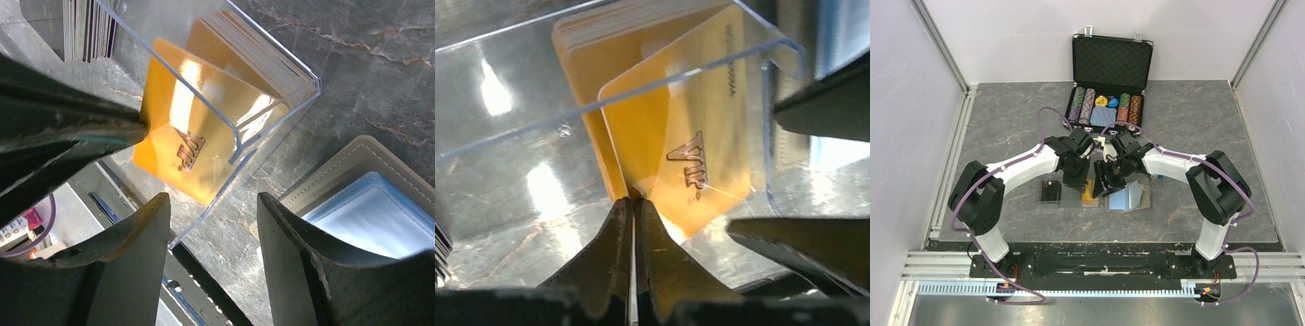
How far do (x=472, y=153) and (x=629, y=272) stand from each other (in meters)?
0.113

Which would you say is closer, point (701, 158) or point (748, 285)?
point (701, 158)

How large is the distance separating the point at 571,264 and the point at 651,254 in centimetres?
1.7

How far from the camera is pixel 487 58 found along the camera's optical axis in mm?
154

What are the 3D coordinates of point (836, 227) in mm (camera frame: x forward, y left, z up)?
(112, -46, -16)

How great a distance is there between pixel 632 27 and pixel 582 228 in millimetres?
115

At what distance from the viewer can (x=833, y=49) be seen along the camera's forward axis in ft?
0.554

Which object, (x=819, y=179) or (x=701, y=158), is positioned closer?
(x=701, y=158)

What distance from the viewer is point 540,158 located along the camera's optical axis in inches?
7.37

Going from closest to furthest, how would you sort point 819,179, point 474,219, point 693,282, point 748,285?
point 693,282 → point 474,219 → point 819,179 → point 748,285

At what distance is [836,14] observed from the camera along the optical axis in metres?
0.160

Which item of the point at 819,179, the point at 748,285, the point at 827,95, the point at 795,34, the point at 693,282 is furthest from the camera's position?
the point at 748,285

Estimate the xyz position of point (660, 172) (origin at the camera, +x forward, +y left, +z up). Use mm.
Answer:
(142, -2, -3)

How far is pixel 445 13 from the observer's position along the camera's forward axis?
0.141 meters

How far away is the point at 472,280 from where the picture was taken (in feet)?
0.737

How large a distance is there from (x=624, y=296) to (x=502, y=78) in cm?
11.2

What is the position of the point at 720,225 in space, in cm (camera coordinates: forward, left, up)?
(24.7, -3.7, -3.4)

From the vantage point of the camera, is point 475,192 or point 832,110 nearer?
point 832,110

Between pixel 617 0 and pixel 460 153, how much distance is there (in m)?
0.084

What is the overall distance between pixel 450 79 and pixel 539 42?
0.034 metres

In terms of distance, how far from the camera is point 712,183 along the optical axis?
156 millimetres

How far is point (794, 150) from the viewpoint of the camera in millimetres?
216

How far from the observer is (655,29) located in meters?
0.134
